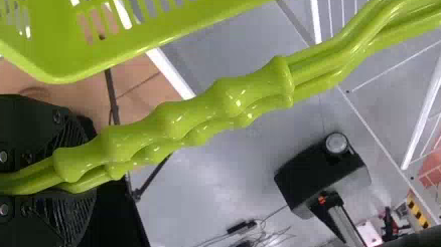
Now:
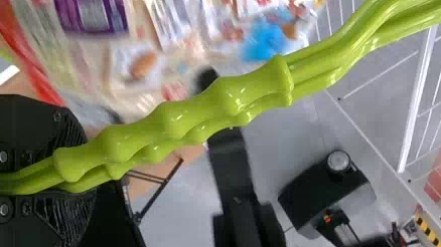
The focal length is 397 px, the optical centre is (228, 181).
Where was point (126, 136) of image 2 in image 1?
moved
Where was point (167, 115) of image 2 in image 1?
moved
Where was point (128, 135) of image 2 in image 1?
moved
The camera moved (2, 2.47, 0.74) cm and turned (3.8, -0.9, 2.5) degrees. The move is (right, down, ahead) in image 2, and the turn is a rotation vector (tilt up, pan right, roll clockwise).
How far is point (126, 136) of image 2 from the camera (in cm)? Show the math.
Same point in image 1: it moved, so can't triangulate
Depth by eye ≈ 13.9 cm
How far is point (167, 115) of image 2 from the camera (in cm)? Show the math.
Same point in image 1: it moved, so can't triangulate
Depth by eye ≈ 14.0 cm
